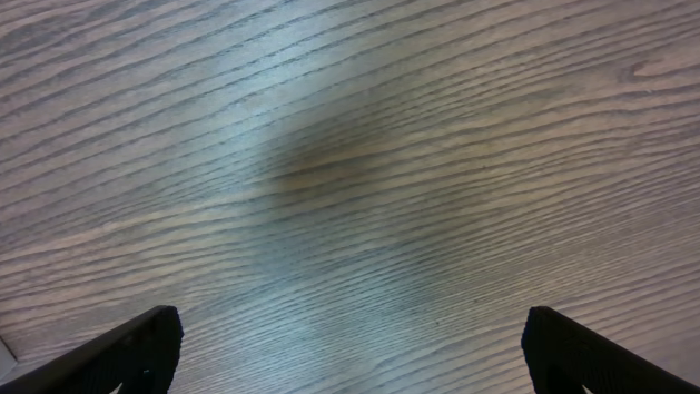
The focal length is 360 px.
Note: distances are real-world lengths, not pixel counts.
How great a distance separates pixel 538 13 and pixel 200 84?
0.698 ft

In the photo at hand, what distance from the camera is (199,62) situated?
0.692 ft

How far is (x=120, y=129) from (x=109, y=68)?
35 millimetres

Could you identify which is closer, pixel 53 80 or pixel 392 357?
pixel 53 80

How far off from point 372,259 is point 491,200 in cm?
9.4

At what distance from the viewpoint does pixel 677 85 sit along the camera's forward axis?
0.812 ft

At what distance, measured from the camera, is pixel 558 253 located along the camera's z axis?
273 millimetres

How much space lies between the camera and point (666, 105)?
0.822ft

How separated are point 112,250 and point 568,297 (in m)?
0.335

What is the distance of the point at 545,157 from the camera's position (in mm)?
251

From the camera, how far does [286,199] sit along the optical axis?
239 mm

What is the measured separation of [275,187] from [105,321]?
15.3 centimetres

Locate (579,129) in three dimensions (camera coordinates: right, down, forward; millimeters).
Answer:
(158, -46, 248)

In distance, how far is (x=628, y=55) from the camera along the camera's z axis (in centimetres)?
23.8

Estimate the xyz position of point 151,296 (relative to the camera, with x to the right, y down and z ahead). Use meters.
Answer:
(-0.136, 0.069, 0.246)

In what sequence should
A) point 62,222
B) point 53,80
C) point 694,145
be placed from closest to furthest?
1. point 53,80
2. point 62,222
3. point 694,145

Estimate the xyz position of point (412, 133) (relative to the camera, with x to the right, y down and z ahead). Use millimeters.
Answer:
(41, -42, 236)

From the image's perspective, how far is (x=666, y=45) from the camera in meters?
0.239

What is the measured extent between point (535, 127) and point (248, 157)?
192 mm

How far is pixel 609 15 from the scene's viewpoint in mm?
230

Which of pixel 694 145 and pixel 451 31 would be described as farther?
pixel 694 145

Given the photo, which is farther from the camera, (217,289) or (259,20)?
(217,289)

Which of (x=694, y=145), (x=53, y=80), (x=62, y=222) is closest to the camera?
(x=53, y=80)
